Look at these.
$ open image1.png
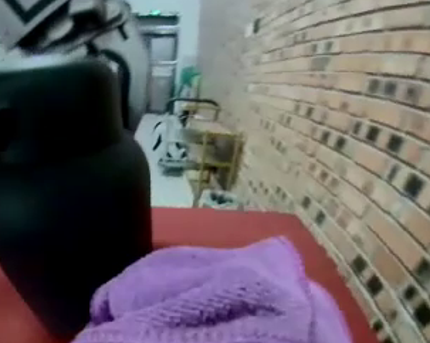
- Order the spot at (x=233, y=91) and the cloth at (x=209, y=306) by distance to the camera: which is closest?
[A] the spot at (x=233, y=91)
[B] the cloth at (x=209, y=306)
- B
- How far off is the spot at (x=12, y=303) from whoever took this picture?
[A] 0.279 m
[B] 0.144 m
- B
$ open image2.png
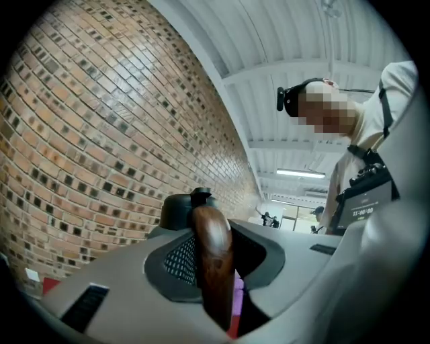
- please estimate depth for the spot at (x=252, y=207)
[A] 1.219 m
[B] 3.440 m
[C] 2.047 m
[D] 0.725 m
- B
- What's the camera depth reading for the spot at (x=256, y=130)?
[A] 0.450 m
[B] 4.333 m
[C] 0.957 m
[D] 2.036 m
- D
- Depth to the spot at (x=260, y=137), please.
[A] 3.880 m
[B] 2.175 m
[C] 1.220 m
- B
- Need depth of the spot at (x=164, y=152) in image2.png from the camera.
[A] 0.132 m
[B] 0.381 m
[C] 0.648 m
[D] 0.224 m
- C
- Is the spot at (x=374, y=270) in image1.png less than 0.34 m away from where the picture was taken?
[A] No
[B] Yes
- A
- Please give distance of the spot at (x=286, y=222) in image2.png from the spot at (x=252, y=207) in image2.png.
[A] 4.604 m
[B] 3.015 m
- B
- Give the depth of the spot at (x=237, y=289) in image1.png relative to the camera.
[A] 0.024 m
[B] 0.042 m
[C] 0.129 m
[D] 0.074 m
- D
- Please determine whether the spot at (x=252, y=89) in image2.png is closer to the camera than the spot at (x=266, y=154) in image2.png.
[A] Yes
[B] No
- A
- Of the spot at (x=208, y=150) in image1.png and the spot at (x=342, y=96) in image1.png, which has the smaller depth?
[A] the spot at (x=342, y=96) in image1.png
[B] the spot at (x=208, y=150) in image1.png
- A
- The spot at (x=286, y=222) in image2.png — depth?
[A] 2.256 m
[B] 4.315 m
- B
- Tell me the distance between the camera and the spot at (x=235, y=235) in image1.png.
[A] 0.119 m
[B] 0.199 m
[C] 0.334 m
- C
